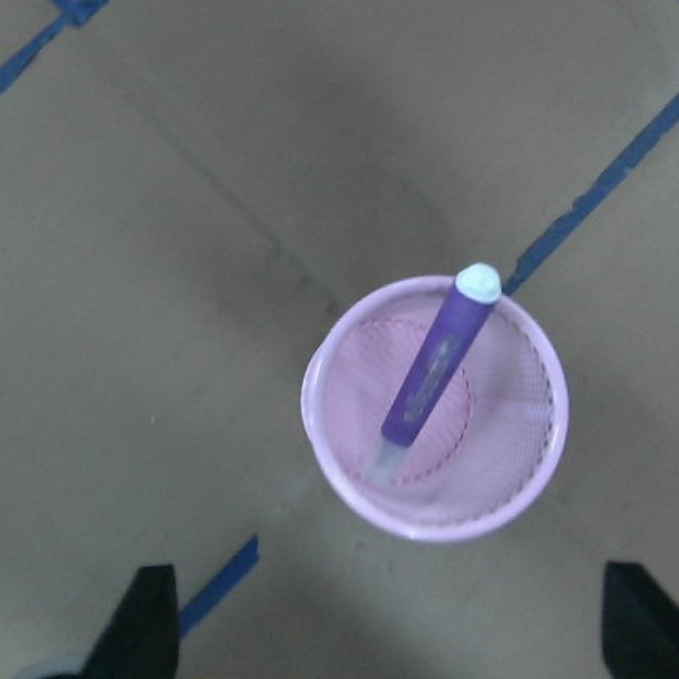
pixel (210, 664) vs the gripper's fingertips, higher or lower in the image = lower
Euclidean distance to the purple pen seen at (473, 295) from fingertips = 9.5 cm
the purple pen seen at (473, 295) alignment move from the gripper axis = 3.1 cm to the right, 5.9 cm up
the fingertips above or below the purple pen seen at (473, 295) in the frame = below
